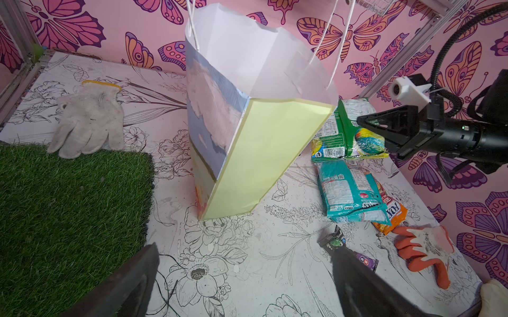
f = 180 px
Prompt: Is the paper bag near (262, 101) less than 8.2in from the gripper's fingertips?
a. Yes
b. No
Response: a. Yes

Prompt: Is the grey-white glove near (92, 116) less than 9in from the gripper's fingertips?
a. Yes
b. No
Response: b. No

